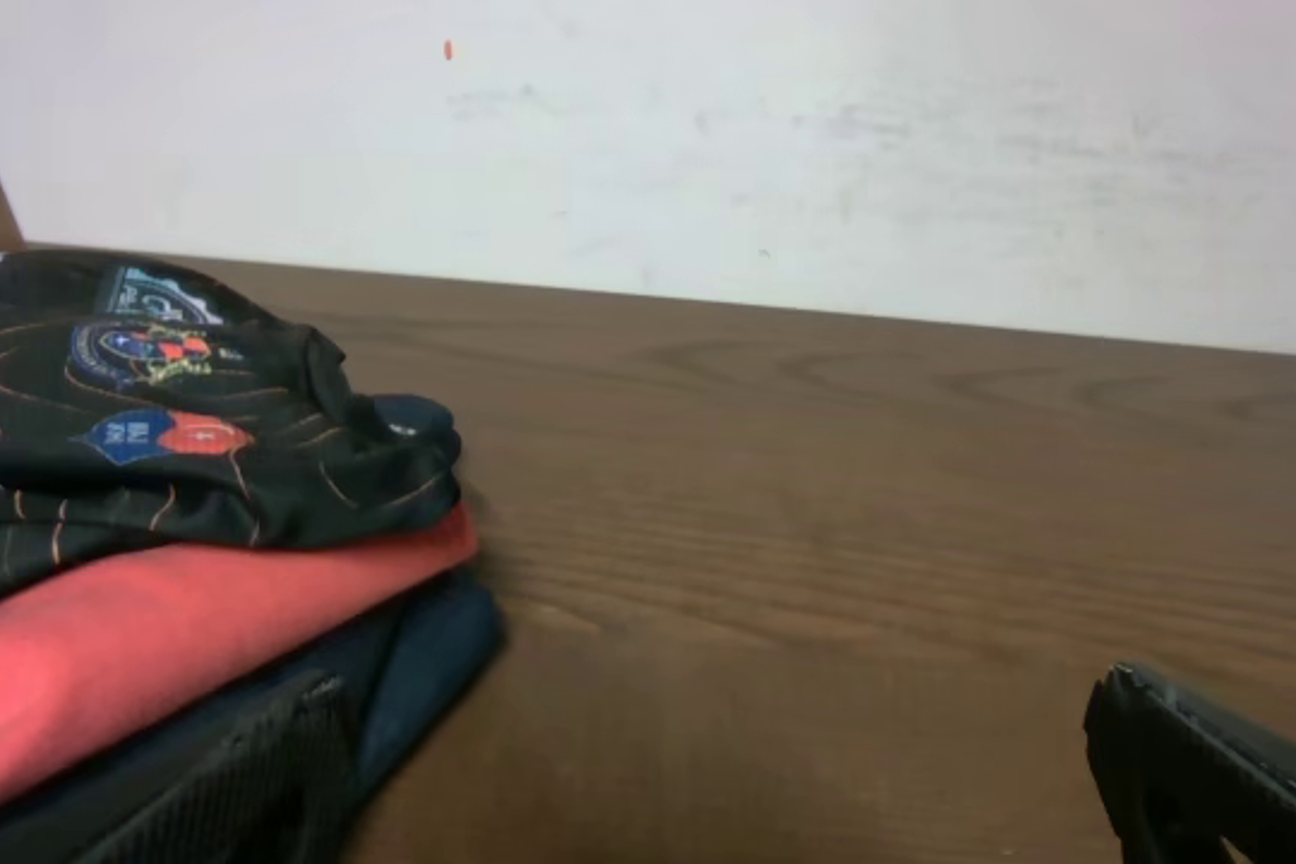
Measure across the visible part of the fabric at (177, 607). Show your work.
Physical span ≈ 3.9 cm
Edges: (148, 551), (218, 685)
Apparent span = √((218 - 148)² + (685 - 551)²) = 151 px
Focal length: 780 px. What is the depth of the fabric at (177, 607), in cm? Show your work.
Distance = focal length · physical span / apparent span = 780 · 3.9 / 151 = 20.1 cm
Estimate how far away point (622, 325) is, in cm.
56.4
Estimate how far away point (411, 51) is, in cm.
53.0
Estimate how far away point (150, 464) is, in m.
0.198
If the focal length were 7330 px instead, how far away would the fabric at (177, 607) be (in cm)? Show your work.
Distance = focal length · physical span / apparent span = 7330 · 3.9 / 151 = 189.3 cm
